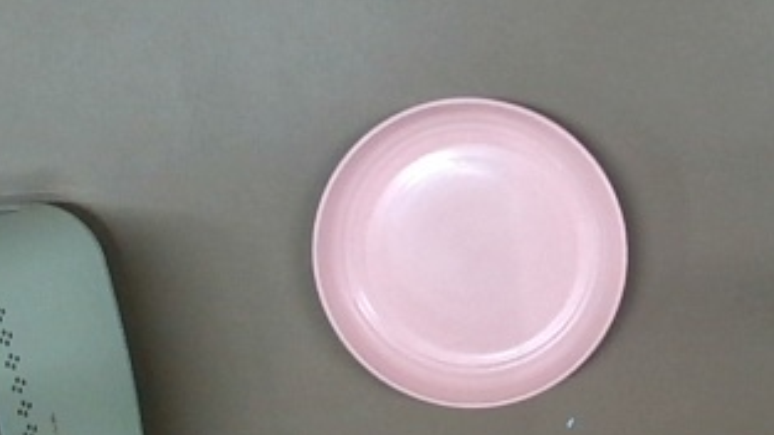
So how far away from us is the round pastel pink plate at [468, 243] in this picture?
The camera is 62.3 centimetres from the round pastel pink plate at [468, 243].
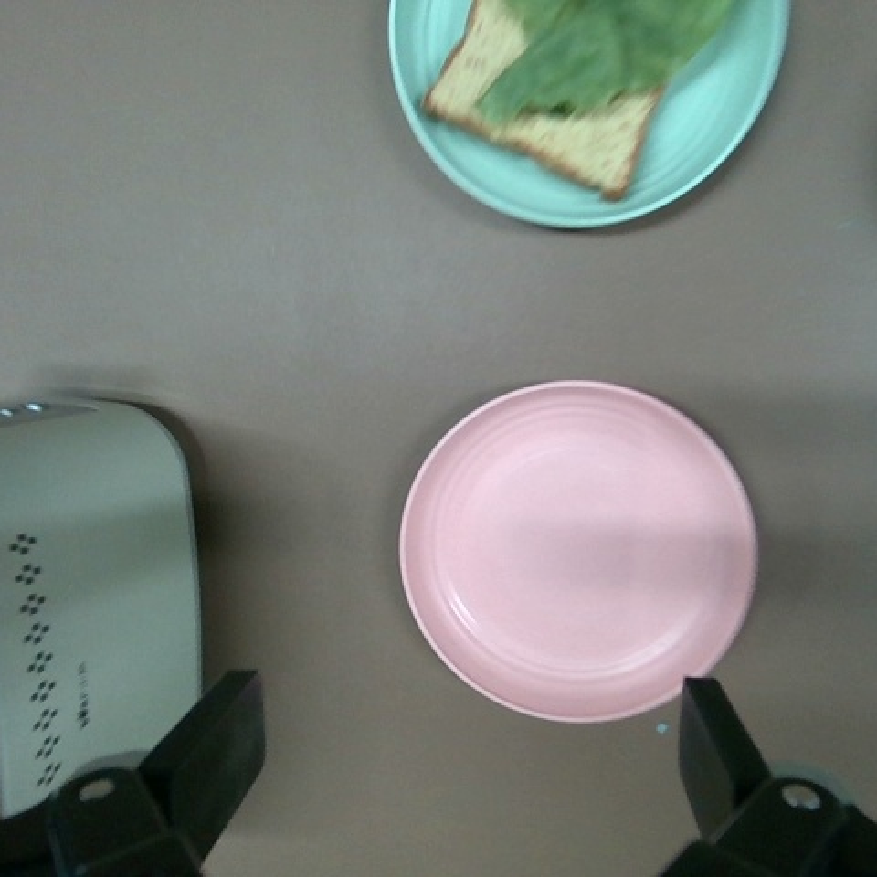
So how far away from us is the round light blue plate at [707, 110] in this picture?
The camera is 37.2 centimetres from the round light blue plate at [707, 110].
